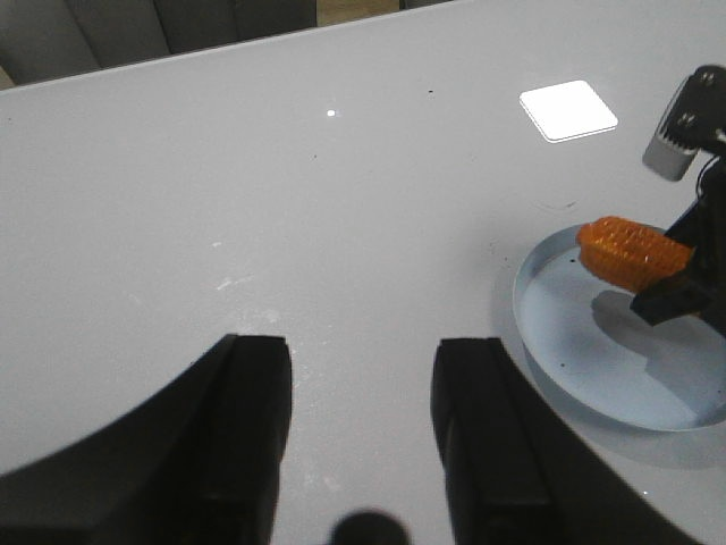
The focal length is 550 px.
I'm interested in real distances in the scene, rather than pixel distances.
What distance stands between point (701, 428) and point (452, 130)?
36.2 centimetres

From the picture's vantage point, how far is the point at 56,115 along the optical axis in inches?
26.31

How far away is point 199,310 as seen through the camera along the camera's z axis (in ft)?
1.564

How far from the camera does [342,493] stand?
0.376 meters

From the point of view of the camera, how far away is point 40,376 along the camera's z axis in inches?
17.60

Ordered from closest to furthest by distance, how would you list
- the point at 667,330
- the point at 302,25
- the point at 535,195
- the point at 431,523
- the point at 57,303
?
the point at 431,523, the point at 667,330, the point at 57,303, the point at 535,195, the point at 302,25

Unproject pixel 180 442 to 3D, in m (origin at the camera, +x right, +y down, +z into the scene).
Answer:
(-0.025, 0.027, 0.077)

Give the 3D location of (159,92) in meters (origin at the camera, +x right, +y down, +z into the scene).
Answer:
(-0.251, -0.189, 0.686)

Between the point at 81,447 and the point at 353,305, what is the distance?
0.398m

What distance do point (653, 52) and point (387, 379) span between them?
53.1cm

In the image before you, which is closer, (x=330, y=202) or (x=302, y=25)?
(x=330, y=202)

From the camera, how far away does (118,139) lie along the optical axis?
2.078 feet

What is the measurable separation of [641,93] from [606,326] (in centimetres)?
32.1

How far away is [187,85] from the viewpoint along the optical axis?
2.269ft

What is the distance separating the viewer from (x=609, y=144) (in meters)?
0.575

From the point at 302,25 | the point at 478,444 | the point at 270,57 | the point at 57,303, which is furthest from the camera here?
the point at 302,25

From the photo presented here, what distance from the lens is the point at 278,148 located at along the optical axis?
1.989 ft

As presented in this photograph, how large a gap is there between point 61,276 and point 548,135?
499 millimetres

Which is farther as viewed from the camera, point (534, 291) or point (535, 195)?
point (535, 195)

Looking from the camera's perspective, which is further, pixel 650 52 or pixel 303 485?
pixel 650 52

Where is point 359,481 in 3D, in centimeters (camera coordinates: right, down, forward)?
(-0.3, 15.9, 38.0)

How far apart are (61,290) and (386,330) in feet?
0.962

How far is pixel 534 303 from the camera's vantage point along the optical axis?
18.06 inches
